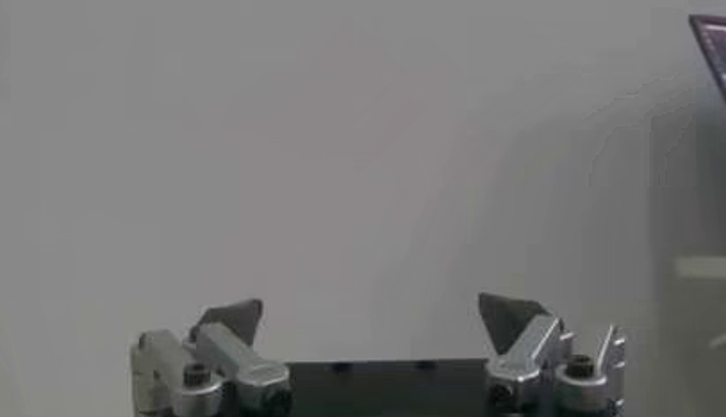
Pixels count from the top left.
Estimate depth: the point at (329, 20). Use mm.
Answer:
550 millimetres
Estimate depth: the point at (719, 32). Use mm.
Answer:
570 millimetres
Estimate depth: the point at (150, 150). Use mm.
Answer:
516 millimetres
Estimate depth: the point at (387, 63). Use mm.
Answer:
560 millimetres
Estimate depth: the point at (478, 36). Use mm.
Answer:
580 millimetres
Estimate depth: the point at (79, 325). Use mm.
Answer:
498 millimetres
